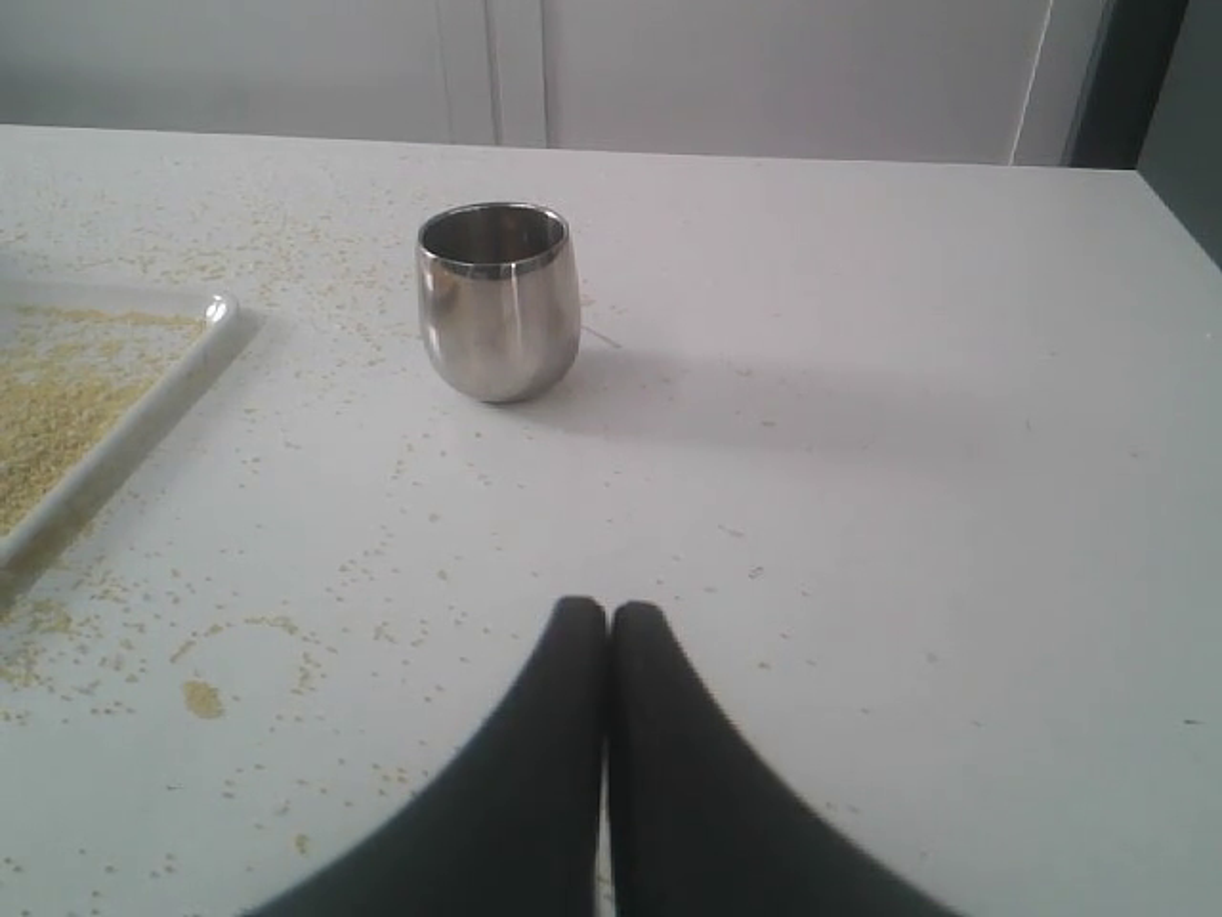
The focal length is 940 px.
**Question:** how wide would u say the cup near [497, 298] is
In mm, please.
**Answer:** 77

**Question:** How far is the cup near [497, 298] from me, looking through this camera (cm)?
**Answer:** 41.6

